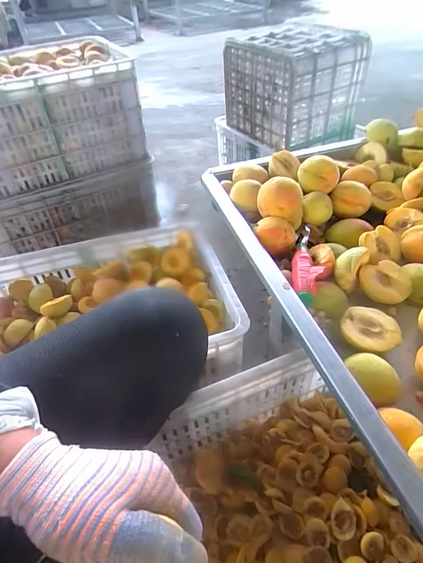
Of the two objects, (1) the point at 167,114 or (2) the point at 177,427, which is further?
(1) the point at 167,114

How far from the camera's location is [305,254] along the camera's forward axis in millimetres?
457

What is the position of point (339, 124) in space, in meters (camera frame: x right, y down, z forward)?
(0.434, -0.533, 1.210)

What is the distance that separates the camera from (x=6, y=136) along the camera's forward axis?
882 millimetres

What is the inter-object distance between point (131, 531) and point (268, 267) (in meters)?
0.301

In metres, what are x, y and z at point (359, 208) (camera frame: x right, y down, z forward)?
(0.242, -0.120, 0.584)

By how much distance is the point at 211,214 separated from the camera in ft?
4.547

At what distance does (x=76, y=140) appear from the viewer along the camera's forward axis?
0.987 metres

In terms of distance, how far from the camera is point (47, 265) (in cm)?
80.3

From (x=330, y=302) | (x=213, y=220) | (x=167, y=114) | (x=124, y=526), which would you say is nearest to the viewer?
(x=124, y=526)

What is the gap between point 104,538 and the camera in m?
0.188

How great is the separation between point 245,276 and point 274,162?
1.764ft

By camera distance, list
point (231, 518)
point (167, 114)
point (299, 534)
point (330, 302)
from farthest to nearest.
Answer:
point (167, 114)
point (231, 518)
point (299, 534)
point (330, 302)

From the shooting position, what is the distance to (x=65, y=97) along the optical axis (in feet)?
2.933

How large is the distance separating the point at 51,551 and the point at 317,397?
527 millimetres

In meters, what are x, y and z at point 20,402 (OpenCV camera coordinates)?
(-0.133, 0.085, 0.250)

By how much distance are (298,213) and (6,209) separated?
0.822 metres

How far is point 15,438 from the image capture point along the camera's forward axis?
9.07 inches

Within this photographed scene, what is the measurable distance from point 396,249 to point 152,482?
1.422ft

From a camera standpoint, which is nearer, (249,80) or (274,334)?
(274,334)

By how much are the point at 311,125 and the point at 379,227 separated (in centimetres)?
75.8

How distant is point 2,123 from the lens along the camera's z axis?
87.7 cm

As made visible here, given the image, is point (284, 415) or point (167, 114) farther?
point (167, 114)
